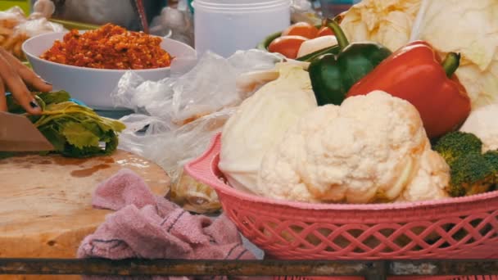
### Give the true size of the white bowl along its longest axis.
~23.5 cm

### What depth does the camera see the white bowl at?
~155.6 cm

### Compute the depth of the cauliflower seen at [355, 155] in camera coordinates.
~92.0 cm

